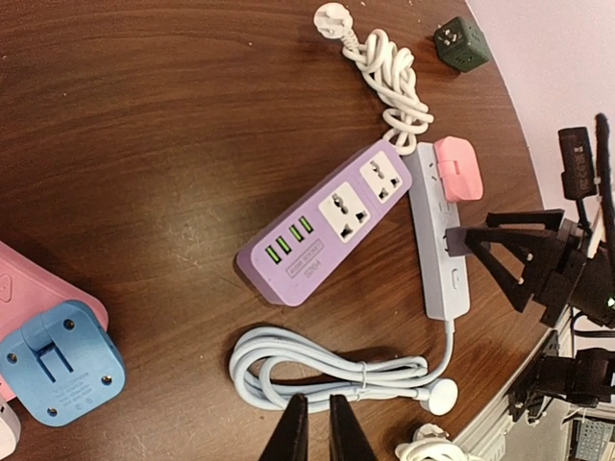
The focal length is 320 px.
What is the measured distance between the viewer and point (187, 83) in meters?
0.214

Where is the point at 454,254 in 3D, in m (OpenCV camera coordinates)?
(0.131, 0.015, 0.287)

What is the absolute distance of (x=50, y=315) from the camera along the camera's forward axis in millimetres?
120

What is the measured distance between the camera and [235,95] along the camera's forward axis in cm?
23.3

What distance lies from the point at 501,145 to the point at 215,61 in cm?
42.2

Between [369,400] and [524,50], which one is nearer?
[369,400]

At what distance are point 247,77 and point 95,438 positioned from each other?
0.295 m

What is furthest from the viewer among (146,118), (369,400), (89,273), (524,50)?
(524,50)

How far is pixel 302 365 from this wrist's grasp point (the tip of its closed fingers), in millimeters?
149

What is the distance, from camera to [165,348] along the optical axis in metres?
0.190

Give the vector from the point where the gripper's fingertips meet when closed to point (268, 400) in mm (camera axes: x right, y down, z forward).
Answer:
(-33, 56, 107)

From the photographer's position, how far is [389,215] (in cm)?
29.4

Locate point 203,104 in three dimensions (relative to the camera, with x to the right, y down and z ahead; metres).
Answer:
(-0.085, -0.102, 0.220)

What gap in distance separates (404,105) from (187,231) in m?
0.222

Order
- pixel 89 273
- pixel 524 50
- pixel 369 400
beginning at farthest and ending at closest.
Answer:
pixel 524 50
pixel 369 400
pixel 89 273

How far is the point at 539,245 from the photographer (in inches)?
7.70

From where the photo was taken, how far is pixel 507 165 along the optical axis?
1.425 feet

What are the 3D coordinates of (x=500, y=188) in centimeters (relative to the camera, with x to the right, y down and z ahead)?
(26.5, -7.3, 41.0)

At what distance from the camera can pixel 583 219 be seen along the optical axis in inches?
8.30

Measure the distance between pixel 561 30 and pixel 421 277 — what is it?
0.553 m

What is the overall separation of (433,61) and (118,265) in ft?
1.406

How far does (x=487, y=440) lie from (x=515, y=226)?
0.979ft

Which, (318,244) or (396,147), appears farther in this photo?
(396,147)

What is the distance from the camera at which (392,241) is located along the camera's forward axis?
29.2cm

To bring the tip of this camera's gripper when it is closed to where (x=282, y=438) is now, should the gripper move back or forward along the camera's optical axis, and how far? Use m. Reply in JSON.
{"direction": "back", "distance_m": 0.026}

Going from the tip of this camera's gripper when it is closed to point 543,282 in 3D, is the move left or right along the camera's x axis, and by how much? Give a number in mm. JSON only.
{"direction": "right", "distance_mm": 166}

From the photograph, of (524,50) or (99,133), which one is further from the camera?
(524,50)
